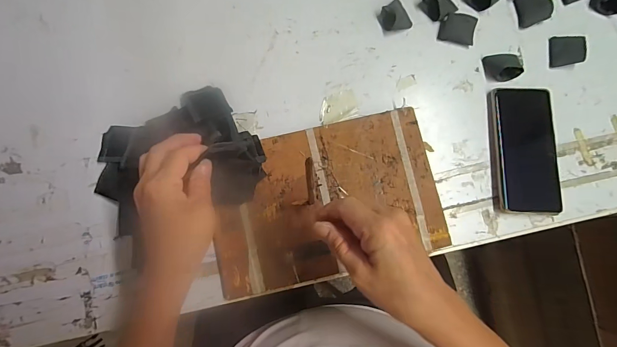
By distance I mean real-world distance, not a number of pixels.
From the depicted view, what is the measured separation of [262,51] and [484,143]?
12.37 inches

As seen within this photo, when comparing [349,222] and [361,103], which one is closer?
[349,222]

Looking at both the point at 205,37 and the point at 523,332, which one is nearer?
the point at 205,37

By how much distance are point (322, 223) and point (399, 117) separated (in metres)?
0.212

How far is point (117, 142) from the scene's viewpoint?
16.69 inches

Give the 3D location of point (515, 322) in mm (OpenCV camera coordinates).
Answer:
(576, 415, 942)

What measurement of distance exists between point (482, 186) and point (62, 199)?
1.706 feet

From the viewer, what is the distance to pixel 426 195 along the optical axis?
412 millimetres

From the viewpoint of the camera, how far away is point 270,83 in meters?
0.445

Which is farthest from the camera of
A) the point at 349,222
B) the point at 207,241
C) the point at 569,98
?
the point at 569,98

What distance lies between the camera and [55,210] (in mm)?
412

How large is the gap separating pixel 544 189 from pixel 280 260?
33.8 centimetres

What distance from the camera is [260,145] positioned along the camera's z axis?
0.415 meters

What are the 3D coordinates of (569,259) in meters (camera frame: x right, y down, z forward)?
(0.573, 0.189, 0.745)

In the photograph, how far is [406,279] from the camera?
0.238 metres

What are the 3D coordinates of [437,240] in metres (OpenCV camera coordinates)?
(0.154, 0.080, 0.404)

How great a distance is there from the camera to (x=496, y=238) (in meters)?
0.418

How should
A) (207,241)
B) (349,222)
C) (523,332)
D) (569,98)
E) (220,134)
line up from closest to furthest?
(349,222)
(207,241)
(220,134)
(569,98)
(523,332)

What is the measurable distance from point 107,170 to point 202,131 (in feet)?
0.423

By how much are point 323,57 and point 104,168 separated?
0.309 m

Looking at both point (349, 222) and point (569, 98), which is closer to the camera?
point (349, 222)

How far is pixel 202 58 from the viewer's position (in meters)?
0.448

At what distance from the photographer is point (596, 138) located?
0.442 metres
